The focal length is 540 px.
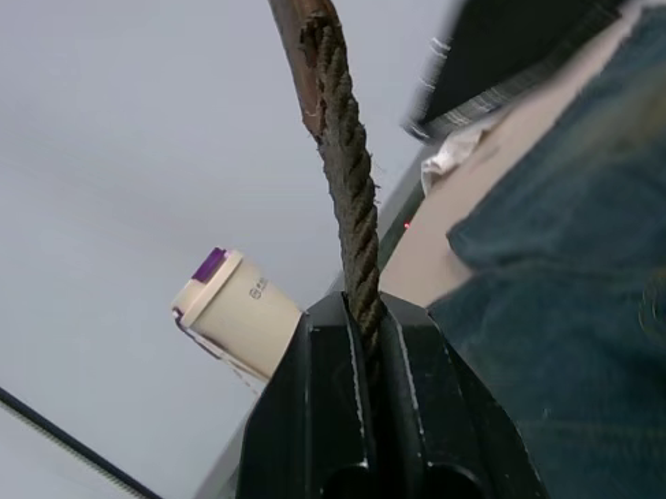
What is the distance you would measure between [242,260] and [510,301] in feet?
0.755

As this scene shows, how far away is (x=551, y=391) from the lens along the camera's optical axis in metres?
0.250

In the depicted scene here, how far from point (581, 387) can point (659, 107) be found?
0.222 meters

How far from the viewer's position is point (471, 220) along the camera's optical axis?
48.9cm

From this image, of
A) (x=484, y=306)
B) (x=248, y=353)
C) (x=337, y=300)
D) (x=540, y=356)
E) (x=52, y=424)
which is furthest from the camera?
(x=52, y=424)

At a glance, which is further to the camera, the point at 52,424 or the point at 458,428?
the point at 52,424

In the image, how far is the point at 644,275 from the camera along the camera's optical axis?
9.84 inches

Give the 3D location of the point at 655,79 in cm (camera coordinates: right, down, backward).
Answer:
(23.0, -12.0, -39.4)

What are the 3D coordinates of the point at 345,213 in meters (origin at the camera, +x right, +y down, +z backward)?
(0.002, -0.005, -0.082)

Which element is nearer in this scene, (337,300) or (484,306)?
(337,300)

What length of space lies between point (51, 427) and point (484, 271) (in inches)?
19.45

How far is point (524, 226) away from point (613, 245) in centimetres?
10.5

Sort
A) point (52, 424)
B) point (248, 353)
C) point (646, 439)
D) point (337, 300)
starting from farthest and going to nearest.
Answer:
1. point (52, 424)
2. point (248, 353)
3. point (646, 439)
4. point (337, 300)

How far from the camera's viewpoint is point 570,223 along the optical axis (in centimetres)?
34.1

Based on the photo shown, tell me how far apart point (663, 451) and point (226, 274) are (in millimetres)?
336

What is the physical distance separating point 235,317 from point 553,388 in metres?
0.267

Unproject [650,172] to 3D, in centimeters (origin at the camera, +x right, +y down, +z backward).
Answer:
(18.0, -4.3, -31.2)

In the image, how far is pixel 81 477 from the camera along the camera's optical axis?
1.878ft

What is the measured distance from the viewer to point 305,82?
88 mm

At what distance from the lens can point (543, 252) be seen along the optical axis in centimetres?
34.1

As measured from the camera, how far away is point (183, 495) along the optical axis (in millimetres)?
598

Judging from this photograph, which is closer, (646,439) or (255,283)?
(646,439)

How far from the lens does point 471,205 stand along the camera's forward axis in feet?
1.802
